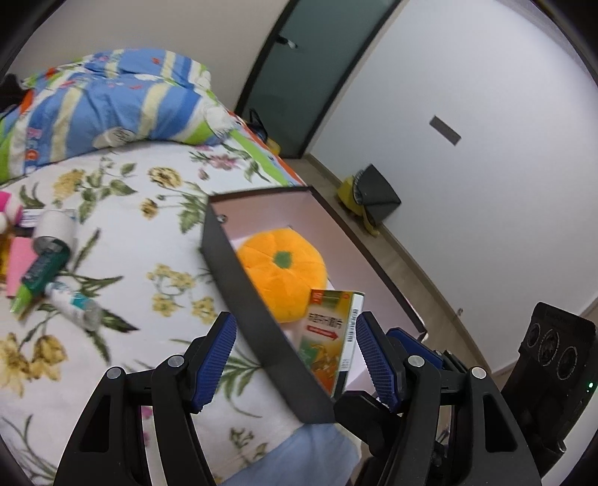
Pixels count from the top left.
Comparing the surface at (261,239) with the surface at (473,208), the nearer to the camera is the surface at (261,239).
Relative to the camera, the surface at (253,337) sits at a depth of 11.0 inches.
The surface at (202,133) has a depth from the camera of 20.8 inches.
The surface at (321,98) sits 60.8 inches from the camera.
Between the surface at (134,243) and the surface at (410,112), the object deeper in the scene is the surface at (410,112).
